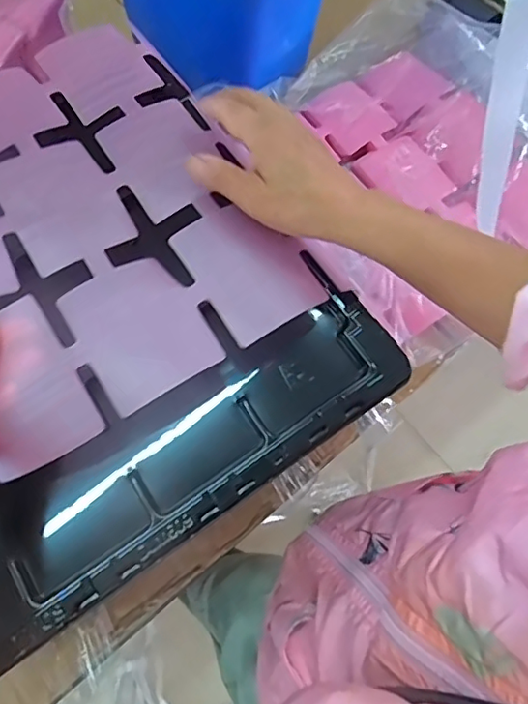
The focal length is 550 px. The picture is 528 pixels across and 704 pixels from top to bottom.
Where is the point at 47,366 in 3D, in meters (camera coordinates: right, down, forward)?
(-0.123, 0.008, 0.304)

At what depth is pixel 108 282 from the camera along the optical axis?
33.6 cm

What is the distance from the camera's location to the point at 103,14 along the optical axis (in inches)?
27.84

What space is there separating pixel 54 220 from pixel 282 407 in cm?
19.4

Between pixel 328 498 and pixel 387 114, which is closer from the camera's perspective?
pixel 387 114

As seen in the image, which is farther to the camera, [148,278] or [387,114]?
[387,114]

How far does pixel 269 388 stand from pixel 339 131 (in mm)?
388

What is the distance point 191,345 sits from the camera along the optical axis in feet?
1.075

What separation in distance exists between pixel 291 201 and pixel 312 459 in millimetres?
309

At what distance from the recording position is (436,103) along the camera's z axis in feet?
1.997

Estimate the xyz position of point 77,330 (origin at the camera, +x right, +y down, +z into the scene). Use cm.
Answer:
(-11.1, -1.3, 31.8)

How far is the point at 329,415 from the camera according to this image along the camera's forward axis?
0.353 metres

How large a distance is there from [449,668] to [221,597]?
0.558 m

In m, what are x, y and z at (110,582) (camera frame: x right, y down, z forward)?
(-0.087, 0.128, 0.320)

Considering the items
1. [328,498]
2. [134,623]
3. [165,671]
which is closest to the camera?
[134,623]

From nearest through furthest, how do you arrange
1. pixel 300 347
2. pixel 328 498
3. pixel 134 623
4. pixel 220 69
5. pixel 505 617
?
pixel 505 617, pixel 300 347, pixel 134 623, pixel 220 69, pixel 328 498

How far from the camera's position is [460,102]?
22.97 inches

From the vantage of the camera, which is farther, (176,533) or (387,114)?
(387,114)

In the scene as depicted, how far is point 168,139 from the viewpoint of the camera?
1.226ft

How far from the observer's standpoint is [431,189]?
1.956 ft

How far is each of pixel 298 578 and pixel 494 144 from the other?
0.346m

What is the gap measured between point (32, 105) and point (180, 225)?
5.98 inches

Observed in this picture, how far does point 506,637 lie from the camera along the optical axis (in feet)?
0.784
